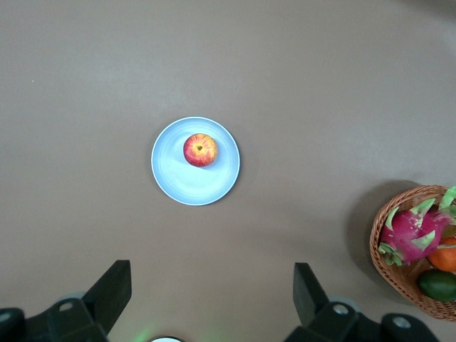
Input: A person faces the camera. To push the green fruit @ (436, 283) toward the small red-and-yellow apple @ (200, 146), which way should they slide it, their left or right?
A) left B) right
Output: B)
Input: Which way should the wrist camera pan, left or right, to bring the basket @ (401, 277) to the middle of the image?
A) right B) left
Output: A)
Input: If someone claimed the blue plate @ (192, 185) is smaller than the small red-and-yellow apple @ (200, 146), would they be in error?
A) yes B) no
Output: A)
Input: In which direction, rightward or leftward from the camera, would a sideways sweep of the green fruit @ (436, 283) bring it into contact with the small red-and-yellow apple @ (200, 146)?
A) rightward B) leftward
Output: B)
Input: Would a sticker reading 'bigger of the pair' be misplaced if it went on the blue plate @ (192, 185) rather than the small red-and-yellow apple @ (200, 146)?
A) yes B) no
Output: B)
